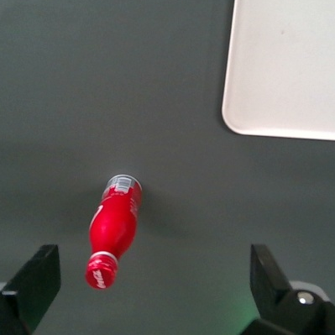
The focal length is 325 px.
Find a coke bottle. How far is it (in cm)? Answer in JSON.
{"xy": [114, 227], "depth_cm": 35.7}
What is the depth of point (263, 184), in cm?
47.5
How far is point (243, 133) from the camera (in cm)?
44.8
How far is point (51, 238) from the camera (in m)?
0.492
